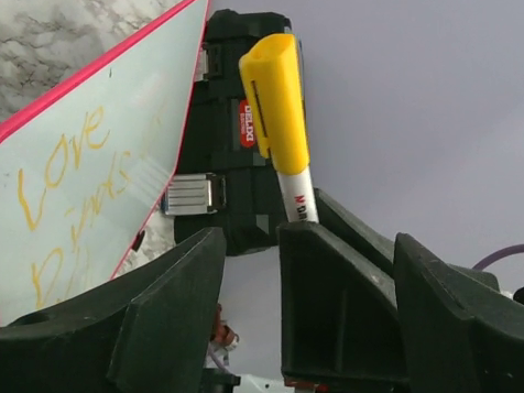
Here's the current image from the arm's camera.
Operator: Scanning this image right to left, as in Arabic, would you reach the whiteboard at pixel (68, 178) before or after the centre?
Robot: After
Operator: Would rotating the camera to the right push the whiteboard at pixel (68, 178) further from the centre of view?
Robot: Yes
